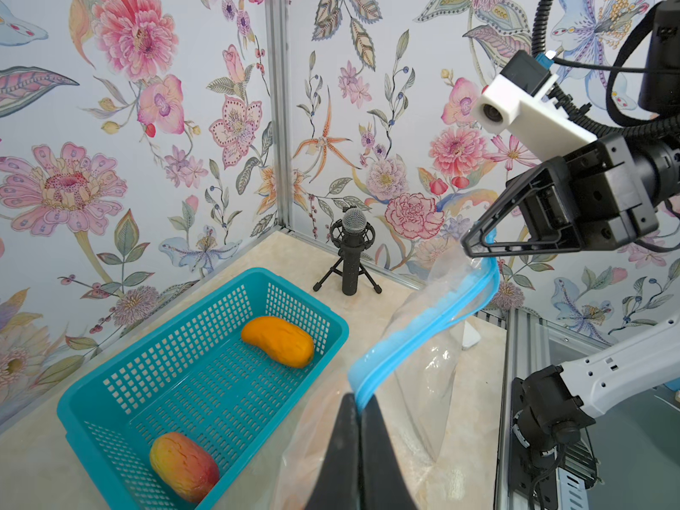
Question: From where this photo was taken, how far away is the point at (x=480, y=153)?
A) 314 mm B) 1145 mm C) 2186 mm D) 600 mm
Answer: D)

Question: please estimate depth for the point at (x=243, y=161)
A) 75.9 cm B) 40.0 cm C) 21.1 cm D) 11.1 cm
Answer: A)

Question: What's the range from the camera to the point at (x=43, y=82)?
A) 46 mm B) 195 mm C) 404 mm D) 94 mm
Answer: C)

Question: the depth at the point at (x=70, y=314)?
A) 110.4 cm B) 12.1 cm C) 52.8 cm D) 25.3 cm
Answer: C)

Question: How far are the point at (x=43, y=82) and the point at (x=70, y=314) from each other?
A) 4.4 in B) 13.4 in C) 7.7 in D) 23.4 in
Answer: B)

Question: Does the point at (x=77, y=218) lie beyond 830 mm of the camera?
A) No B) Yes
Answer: A)

